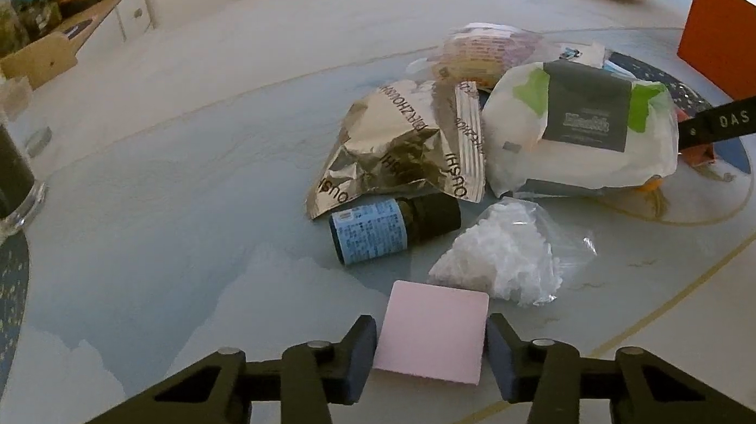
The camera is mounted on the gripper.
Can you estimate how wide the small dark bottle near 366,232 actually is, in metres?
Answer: ~0.025 m
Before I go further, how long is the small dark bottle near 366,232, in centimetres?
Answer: ~6.1 cm
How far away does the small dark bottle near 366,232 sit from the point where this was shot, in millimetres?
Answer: ~183 mm
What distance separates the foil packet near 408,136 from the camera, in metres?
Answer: ~0.199 m
